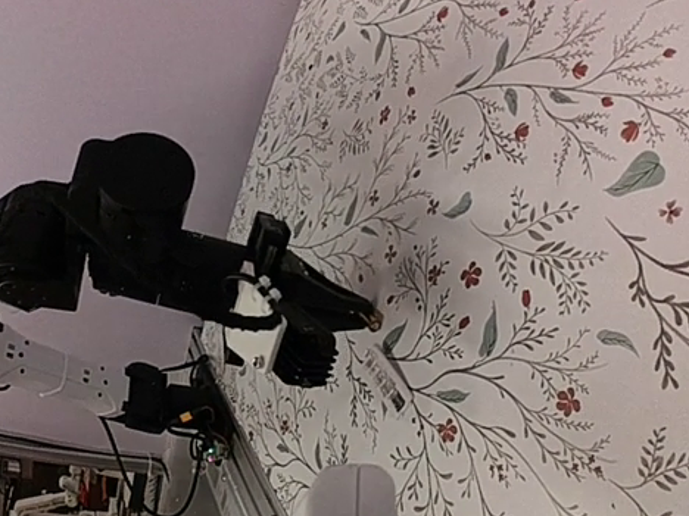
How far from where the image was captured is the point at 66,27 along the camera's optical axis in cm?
65.3

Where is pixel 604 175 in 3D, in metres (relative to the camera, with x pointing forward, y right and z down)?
(0.229, 0.131, -0.043)

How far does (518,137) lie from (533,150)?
0.056 feet

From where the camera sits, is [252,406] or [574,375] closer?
[574,375]

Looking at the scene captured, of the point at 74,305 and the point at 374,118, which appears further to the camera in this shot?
the point at 374,118

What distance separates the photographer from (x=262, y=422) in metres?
0.524

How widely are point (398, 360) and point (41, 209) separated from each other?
266 millimetres

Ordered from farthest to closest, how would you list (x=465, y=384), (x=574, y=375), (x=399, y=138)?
(x=399, y=138) > (x=465, y=384) > (x=574, y=375)

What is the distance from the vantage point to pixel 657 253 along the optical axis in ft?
0.642

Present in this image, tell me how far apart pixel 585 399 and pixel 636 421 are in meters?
0.030

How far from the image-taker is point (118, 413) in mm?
571

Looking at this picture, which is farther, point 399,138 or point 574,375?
point 399,138

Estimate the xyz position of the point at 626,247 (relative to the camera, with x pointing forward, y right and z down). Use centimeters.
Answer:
(21.1, 13.2, -0.6)

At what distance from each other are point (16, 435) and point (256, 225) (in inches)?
29.62

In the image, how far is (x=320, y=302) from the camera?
0.349m

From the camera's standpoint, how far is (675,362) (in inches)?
6.97

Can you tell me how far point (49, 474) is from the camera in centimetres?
119.2

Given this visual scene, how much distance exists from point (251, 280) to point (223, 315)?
33 mm

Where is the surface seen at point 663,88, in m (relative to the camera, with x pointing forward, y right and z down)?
(0.203, 0.156, -0.084)

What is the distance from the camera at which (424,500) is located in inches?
11.28

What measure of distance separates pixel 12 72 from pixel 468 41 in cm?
68.5

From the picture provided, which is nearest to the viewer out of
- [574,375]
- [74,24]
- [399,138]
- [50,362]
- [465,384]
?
[574,375]

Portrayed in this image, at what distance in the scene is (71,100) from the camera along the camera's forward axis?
688 millimetres
